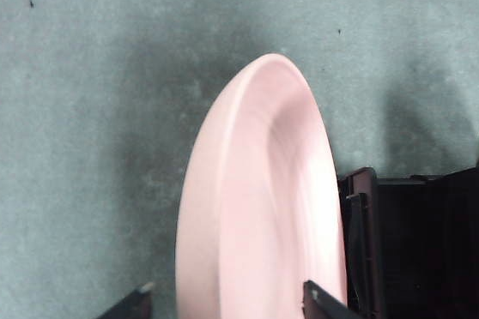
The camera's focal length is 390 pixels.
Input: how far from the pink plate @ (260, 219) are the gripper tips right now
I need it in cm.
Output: 10.1 centimeters
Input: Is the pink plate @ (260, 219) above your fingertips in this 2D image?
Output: yes
